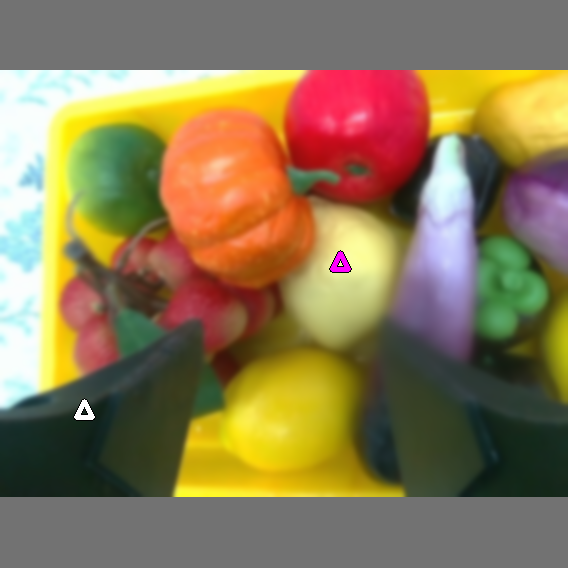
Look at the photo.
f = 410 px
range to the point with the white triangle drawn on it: 6.9 centimetres.
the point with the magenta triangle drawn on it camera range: 19.4 centimetres.
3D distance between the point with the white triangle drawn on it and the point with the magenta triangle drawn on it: 14.3 centimetres.
